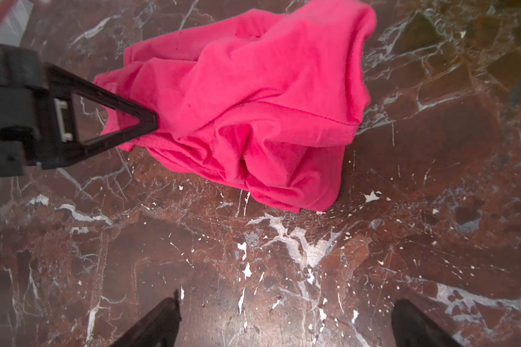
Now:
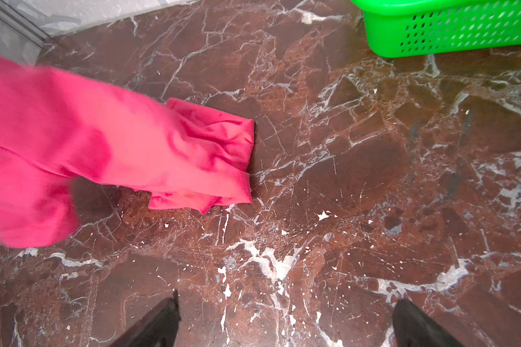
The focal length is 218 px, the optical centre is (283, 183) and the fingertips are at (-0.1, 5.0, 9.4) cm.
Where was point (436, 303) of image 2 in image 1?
[516, 324]
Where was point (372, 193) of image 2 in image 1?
[442, 175]
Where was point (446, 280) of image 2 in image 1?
out of view
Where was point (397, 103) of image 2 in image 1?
[495, 52]
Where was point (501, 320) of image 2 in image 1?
out of view
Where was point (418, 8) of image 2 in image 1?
out of view
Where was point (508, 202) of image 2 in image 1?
out of view
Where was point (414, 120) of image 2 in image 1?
[517, 79]
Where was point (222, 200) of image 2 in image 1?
[248, 165]
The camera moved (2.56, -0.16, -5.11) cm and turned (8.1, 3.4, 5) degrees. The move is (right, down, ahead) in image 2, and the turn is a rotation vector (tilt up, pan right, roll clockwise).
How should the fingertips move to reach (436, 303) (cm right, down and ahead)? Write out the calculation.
In image 1: (516, 324)
Lens distortion: small
Corrected for the turn = (516, 324) rotated by (-8.1, -3.4, -5) degrees = (524, 339)
Parallax in x = 524 - 436 = 88 px
Pixels from centre = 524 - 283 = 241 px
Depth = (focal length × move right - pixels from centre × move ahead) / parallax = (218 × 2.56 - 241 × (-5.11)) / 88 = (558.08 - (-1231.51)) / 88 = 1789.59 / 88 = 20.3 cm
Right of the camera ≈ 14.3 cm
Down from the camera ≈ 10.5 cm
Offset = (right, down, depth) - fingertips = (14.3, 10.5, 20.3) - (-0.1, 5.0, 9.4) = (14.4, 5.5, 10.9) cm
Would closing now pinch that exact spot? no
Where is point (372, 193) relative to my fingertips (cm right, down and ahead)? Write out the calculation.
In image 1: (442, 175)
Lens distortion: small
Corrected for the turn = (442, 175) rotated by (-8.1, -3.4, -5) degrees = (423, 193)
Parallax in x = 423 - 372 = 51 px
Pixels from centre = 423 - 283 = 140 px
Depth = (focal length × move right - pixels from centre × move ahead) / parallax = (218 × 2.56 - 140 × (-5.11)) / 51 = (558.08 - (-715.4)) / 51 = 1273.48 / 51 = 25.0 cm
Right of the camera = (x - centre x) × depth / focal length = (372 - 283) × 25.0 / 218 = 10.2 cm
Down from the camera = (y - centre y) × depth / focal length = (193 - 183) × 25.0 / 218 = 1.1 cm
Offset = (right, down, depth) - fingertips = (10.2, 1.1, 25.0) - (-0.1, 5.0, 9.4) = (10.3, -3.9, 15.6) cm
Would closing now pinch that exact spot? no
